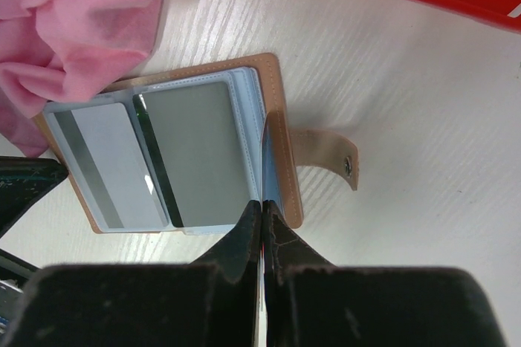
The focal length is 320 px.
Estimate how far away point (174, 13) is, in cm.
16.2
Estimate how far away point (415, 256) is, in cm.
19.4
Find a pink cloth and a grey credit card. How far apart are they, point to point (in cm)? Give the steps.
Pink cloth: at (47, 44), depth ≈ 17.4 cm
Grey credit card: at (186, 120), depth ≈ 18.2 cm
Difference in the image plane ≈ 8.5 cm
Depth difference = 18.2 − 17.4 = 0.8 cm
Total distance = √(difference in the image plane² + depth difference²) = √(8.5² + 0.8²) = 8.5 cm
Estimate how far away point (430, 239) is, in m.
0.187
